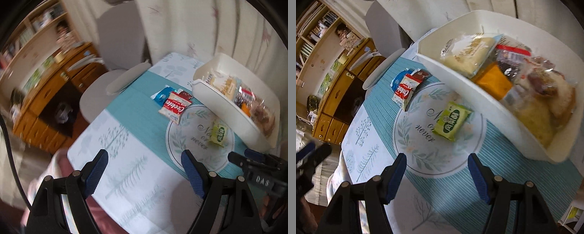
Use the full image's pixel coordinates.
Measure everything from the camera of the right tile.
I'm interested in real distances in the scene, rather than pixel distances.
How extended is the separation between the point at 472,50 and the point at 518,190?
0.225m

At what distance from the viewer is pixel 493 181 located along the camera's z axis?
7.0cm

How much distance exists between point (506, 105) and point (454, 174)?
136mm

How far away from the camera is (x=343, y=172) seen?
0.418 m

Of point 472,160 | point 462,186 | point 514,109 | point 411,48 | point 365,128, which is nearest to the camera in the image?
point 472,160

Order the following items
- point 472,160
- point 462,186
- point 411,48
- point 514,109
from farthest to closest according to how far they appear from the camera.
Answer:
1. point 411,48
2. point 462,186
3. point 514,109
4. point 472,160

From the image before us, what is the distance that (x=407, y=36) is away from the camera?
44.9 cm

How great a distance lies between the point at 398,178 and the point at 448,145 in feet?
0.416

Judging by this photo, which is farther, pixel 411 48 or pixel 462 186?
pixel 411 48

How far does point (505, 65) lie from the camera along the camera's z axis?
0.591ft

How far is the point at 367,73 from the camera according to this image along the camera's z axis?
0.912 metres

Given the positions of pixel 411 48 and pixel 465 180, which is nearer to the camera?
pixel 465 180

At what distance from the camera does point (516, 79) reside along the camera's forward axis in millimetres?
159

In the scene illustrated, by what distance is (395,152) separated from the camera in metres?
0.240

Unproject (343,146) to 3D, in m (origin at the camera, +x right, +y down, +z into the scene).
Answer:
(-0.392, 0.113, 0.347)

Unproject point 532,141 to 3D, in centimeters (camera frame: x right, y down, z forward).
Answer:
(9.5, 2.4, 8.9)

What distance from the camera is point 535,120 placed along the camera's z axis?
4.38 inches

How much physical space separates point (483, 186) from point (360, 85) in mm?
1279

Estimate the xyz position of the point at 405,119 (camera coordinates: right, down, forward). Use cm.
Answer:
(-7.8, 0.5, 26.2)

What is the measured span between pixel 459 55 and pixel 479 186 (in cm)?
21.5

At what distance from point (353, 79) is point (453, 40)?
1048 mm

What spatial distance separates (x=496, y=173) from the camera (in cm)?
15.6

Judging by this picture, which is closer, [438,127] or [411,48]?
[438,127]
